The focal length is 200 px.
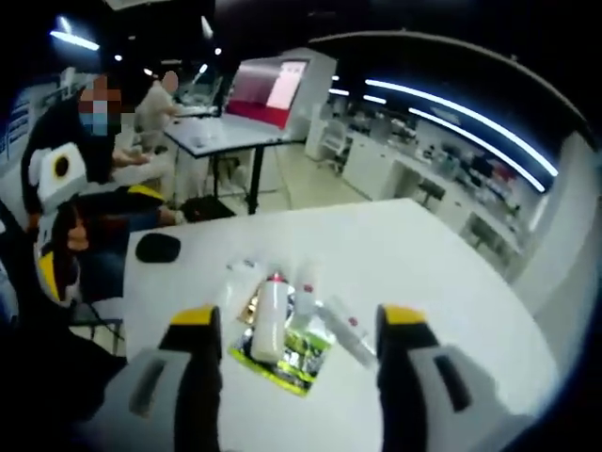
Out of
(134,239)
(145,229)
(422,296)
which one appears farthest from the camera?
(145,229)

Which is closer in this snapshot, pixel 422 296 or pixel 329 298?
pixel 329 298

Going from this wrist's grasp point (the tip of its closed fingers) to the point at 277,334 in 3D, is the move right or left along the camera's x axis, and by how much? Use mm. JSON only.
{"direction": "left", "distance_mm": 38}

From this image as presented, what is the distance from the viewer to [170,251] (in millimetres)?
308

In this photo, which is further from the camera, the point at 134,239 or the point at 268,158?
the point at 268,158

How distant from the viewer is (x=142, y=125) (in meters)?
1.308

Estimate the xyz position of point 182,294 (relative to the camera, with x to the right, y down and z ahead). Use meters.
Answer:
(-0.190, 0.115, 0.265)

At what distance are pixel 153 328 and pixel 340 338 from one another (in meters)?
0.285

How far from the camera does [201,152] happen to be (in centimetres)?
33.5

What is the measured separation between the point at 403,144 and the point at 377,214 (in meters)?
4.244

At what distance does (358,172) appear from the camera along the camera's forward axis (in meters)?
2.797

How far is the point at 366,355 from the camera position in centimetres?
24.4

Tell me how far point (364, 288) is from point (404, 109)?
4.751 meters

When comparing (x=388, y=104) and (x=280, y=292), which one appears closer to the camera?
(x=280, y=292)

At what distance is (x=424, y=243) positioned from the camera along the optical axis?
1.885 ft

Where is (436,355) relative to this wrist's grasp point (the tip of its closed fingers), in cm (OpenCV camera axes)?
(3.7, -0.9, -8.3)

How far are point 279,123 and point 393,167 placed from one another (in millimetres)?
2348

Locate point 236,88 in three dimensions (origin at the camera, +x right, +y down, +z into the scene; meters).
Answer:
(-0.227, -0.487, 0.567)

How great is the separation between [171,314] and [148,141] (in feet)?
6.740

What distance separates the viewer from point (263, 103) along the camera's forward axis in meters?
0.501

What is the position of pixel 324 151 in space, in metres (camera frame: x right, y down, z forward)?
(0.476, -1.331, 3.445)

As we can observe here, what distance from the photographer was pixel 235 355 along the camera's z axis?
0.694 feet

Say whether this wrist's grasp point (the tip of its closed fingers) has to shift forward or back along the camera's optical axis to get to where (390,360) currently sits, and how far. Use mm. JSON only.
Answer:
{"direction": "back", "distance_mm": 68}

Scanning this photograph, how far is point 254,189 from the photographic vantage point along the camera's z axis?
0.774 meters

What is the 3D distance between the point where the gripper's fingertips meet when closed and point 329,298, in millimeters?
187

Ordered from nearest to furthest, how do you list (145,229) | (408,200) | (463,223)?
(145,229) < (408,200) < (463,223)

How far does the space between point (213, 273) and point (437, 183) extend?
8.449ft
